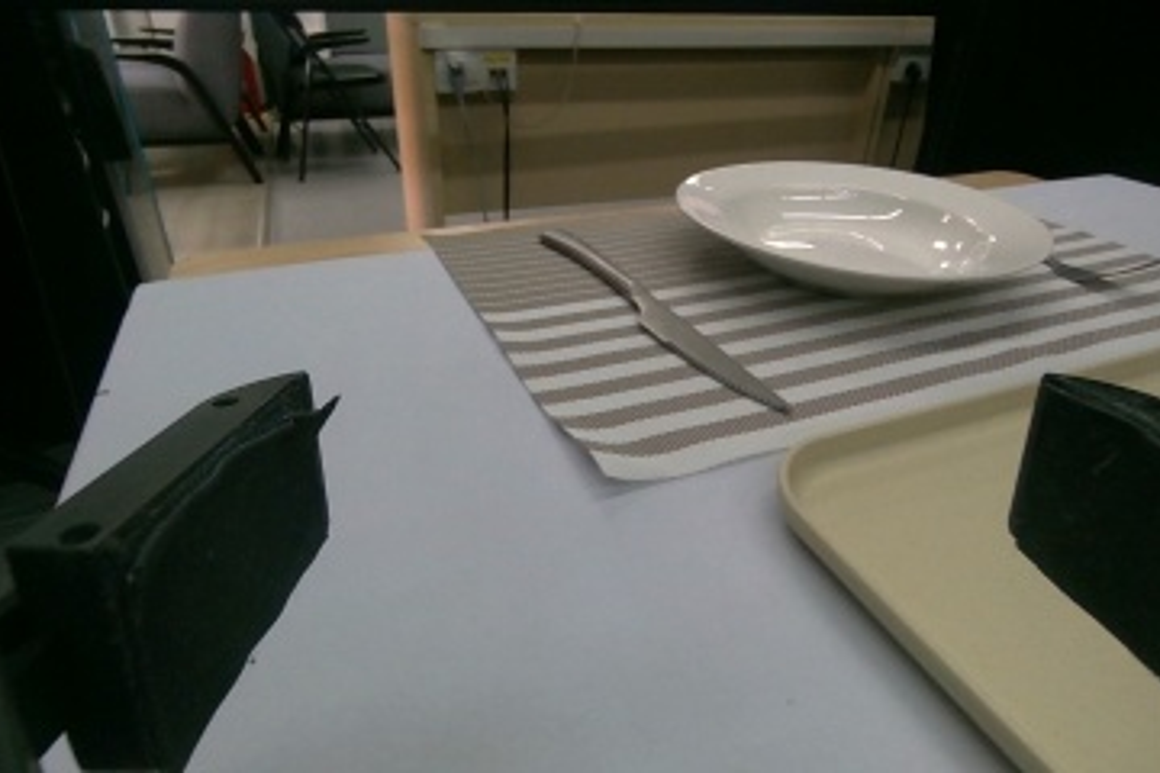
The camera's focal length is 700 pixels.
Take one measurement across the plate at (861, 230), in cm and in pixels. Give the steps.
Actual span ~ 19.3 cm
Edge pixels: (692, 217), (1048, 244)
Span in pixels = sqrt((1048 - 692)**2 + (244 - 217)**2) = 357 px
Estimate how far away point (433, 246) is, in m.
0.447
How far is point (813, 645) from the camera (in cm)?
19.0
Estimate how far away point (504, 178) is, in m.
1.577
